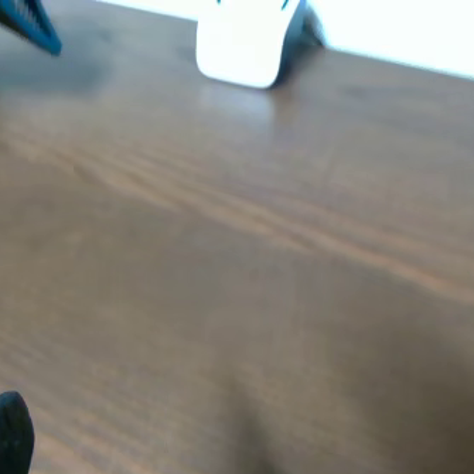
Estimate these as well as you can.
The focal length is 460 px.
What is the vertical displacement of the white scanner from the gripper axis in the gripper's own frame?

up by 8.4 centimetres

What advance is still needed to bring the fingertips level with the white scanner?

40.5 centimetres

